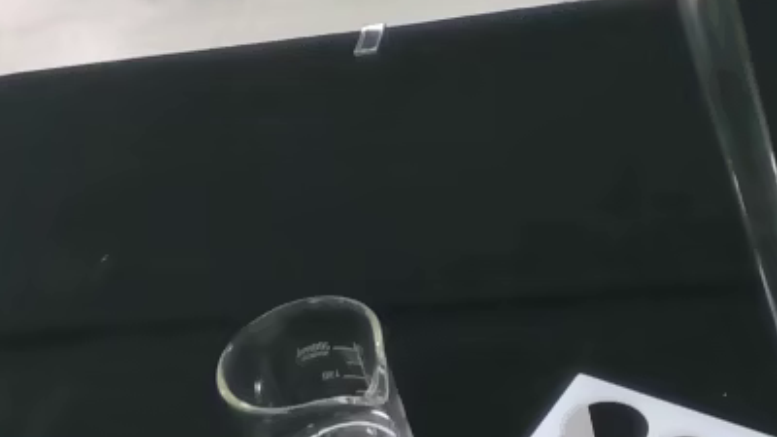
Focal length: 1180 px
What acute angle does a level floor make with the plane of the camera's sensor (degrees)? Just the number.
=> 56
